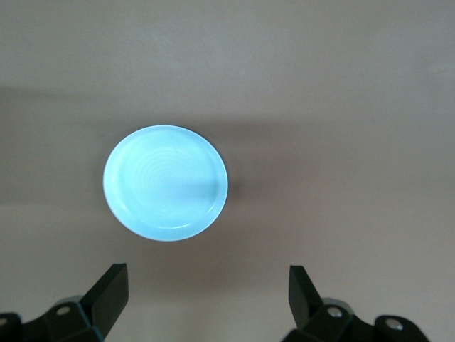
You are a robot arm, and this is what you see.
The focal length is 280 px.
What three-part shift, in the hand's frame, reaches the plate seen at (x=165, y=177)? Roughly is fine.
Answer:
9 cm to the left; 2 cm up; 27 cm forward
